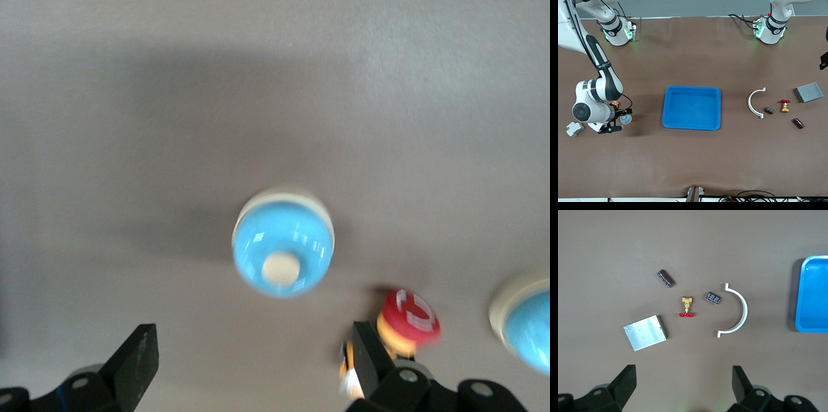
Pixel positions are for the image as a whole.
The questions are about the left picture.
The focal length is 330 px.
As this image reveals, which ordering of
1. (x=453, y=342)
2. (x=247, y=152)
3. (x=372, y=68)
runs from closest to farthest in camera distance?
(x=372, y=68) < (x=247, y=152) < (x=453, y=342)

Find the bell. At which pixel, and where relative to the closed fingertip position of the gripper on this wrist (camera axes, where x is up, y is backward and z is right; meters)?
(282, 244), offset (0.040, -0.014, 0.014)

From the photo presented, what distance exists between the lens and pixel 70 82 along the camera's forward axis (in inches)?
7.39

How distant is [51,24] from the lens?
0.177 meters

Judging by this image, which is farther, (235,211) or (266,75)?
(235,211)

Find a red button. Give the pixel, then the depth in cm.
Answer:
[410, 317], 20.5 cm

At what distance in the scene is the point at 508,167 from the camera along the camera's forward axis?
0.628 ft

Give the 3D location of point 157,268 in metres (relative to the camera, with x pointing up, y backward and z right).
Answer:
(-0.043, -0.233, -0.084)

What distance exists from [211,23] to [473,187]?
0.575 ft

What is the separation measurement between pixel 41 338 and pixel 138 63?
0.233 m

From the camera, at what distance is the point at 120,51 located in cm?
18.0

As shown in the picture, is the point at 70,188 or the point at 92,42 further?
the point at 70,188

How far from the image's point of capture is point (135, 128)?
19.6 cm

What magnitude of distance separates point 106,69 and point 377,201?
17.4 cm

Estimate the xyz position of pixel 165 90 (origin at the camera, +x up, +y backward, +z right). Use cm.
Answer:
(6.6, -18.7, -6.3)

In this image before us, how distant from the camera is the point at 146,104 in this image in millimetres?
190

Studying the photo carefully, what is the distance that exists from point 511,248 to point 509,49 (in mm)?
120

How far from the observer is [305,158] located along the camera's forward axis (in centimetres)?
19.7

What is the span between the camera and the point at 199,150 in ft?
0.652
